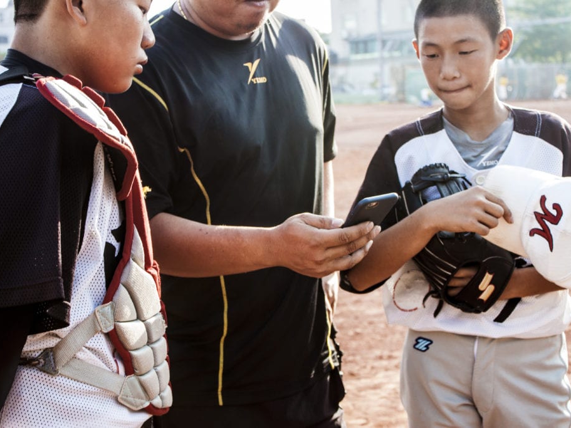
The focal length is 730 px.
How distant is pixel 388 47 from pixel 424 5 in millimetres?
66437

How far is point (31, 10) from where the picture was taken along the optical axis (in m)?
1.81

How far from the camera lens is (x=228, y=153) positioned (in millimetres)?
2618

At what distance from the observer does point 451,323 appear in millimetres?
2924

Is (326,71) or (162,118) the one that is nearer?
(162,118)

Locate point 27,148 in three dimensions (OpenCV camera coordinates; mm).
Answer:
(-555, -142, 1587)

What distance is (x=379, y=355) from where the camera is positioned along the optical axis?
6.07 metres

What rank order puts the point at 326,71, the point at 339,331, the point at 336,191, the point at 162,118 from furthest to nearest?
the point at 336,191, the point at 339,331, the point at 326,71, the point at 162,118

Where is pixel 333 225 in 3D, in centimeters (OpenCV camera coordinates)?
(15, 3, 225)

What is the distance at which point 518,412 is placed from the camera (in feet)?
9.25

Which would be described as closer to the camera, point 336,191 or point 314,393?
point 314,393

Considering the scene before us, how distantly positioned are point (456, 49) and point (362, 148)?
18.3m

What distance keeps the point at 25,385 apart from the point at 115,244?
0.40 meters

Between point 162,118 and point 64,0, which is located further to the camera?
point 162,118

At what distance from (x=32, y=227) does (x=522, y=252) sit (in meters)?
1.75

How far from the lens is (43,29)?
5.94ft

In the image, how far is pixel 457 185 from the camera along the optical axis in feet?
9.24

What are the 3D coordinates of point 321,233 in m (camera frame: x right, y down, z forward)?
(0.11, 0.06, 2.21)

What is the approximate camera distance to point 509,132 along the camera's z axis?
3032mm

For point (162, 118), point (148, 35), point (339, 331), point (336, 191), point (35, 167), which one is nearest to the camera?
point (35, 167)

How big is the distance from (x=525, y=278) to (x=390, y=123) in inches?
1068

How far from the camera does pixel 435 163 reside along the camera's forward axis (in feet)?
9.60

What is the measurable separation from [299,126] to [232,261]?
687 millimetres
